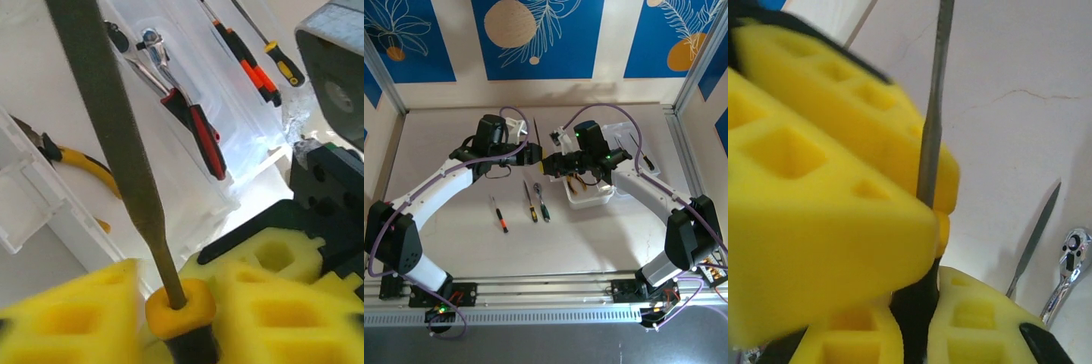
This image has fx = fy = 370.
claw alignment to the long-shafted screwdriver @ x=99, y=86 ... Left: 1.3 cm, then up: 5.5 cm
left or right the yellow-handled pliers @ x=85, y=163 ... Left
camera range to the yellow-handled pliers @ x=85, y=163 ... 32.8 cm
